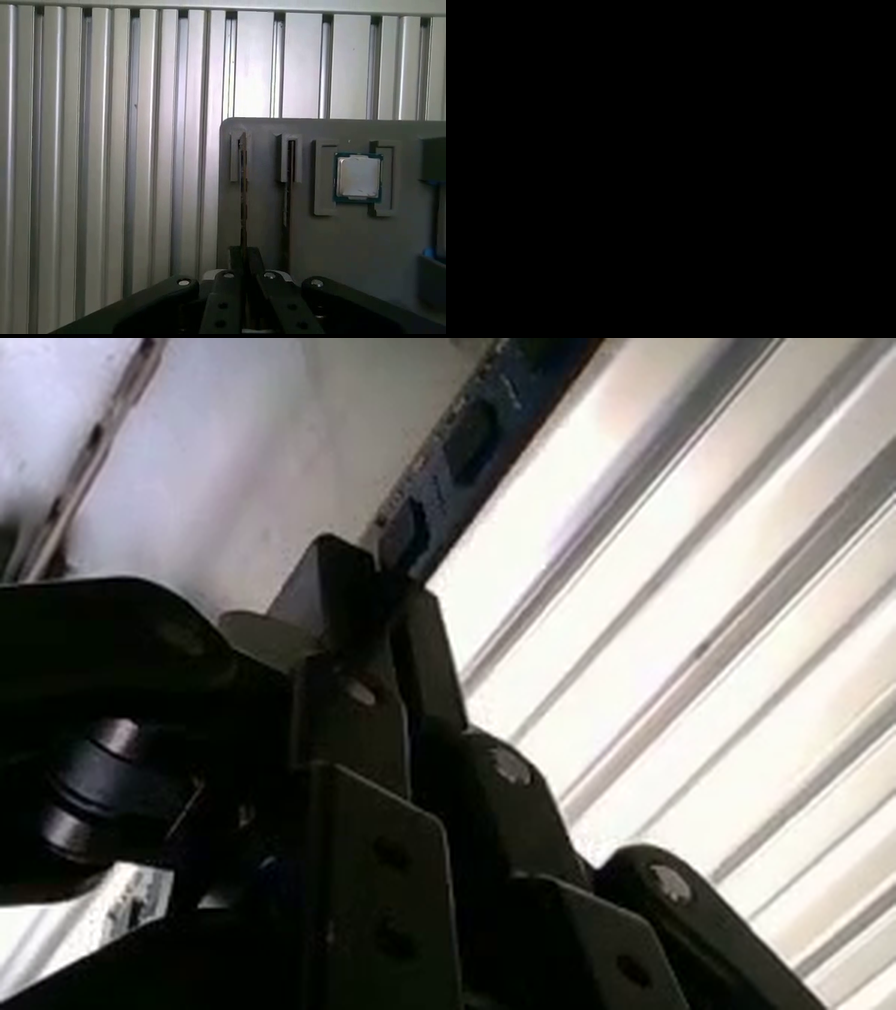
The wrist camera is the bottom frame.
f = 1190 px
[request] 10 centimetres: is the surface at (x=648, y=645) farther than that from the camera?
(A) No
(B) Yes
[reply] (B)
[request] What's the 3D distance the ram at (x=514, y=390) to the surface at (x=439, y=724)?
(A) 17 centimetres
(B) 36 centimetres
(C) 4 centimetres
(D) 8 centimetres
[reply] (C)
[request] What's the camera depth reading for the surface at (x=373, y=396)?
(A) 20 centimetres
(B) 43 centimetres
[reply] (A)
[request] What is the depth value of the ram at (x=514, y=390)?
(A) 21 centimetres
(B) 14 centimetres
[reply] (B)
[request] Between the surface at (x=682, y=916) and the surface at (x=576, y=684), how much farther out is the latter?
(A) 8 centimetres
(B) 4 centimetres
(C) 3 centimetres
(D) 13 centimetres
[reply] (D)
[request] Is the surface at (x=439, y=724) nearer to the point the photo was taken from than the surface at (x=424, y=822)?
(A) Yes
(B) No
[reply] (B)
